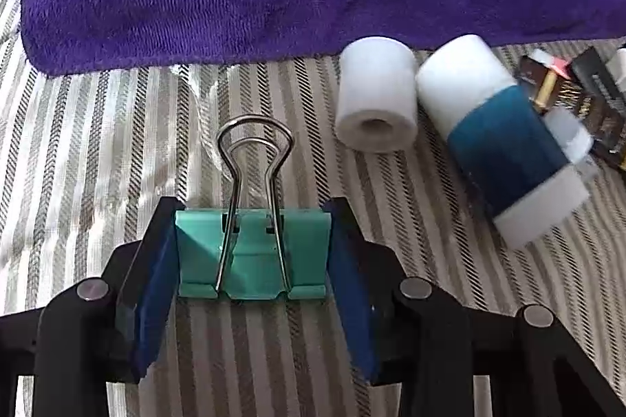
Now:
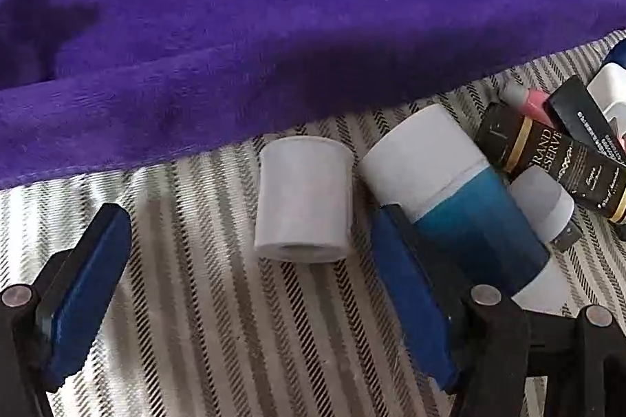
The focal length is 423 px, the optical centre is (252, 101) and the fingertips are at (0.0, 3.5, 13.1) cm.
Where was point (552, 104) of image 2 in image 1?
[572, 67]
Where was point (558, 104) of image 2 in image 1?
[578, 66]
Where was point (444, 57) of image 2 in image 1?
[490, 13]
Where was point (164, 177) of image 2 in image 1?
[255, 74]
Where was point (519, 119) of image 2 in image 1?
[545, 72]
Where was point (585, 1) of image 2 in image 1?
out of view
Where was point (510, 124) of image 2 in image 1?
[538, 73]
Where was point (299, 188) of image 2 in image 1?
[378, 72]
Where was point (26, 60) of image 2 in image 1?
out of view
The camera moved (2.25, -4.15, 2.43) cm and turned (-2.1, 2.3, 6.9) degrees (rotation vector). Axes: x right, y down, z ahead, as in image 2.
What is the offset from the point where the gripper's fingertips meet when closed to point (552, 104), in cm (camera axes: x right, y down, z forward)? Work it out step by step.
Same point in image 1: (572, 67)
Lens distortion: too large to triangulate
Estimated depth ≈ 13.9 cm
Right of the camera ≈ 12.0 cm
Down from the camera ≈ 0.1 cm
Offset = (right, down, depth) - fingertips = (12.0, 0.1, 13.9) - (0.0, 3.5, 13.1) = (12.0, -3.4, 0.8) cm
Between the fingers? no
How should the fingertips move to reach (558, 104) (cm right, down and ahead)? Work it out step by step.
Same point in image 1: (578, 66)
Lens distortion: too large to triangulate
Estimated depth ≈ 13.8 cm
Right of the camera ≈ 12.3 cm
Down from the camera ≈ 0.1 cm
Offset = (right, down, depth) - fingertips = (12.3, 0.1, 13.8) - (0.0, 3.5, 13.1) = (12.3, -3.4, 0.7) cm
Between the fingers? no
